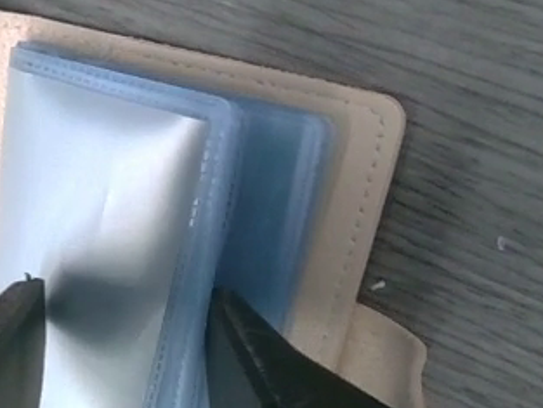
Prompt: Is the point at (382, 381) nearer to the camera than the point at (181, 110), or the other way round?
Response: the point at (181, 110)

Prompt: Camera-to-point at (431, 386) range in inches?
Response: 6.0 inches

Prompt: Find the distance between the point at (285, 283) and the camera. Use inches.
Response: 5.8 inches

